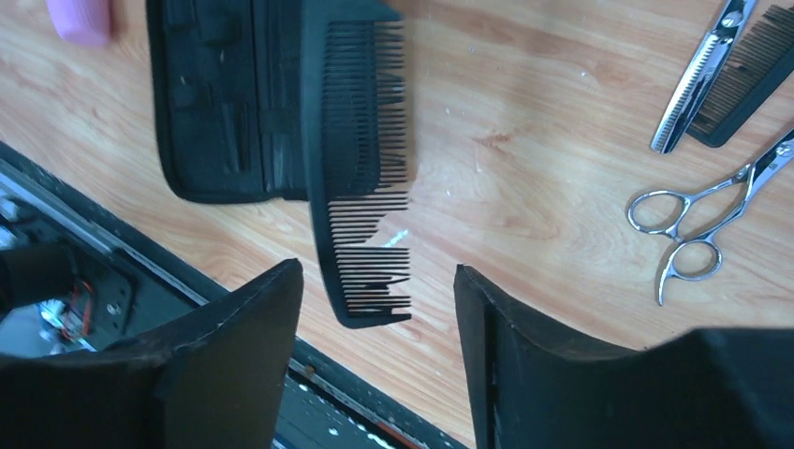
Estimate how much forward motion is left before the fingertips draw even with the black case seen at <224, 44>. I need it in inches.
8.9
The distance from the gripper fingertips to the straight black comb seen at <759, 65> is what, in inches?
8.7
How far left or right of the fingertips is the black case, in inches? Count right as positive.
-5.0
